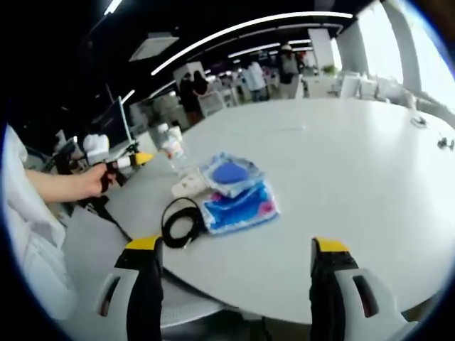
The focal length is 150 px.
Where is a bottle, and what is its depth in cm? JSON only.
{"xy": [171, 145], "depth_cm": 43.8}
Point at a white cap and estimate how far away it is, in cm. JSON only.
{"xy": [163, 127], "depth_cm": 41.6}
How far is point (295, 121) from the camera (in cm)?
59.2
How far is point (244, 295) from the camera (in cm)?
15.9
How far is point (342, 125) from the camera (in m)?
0.46
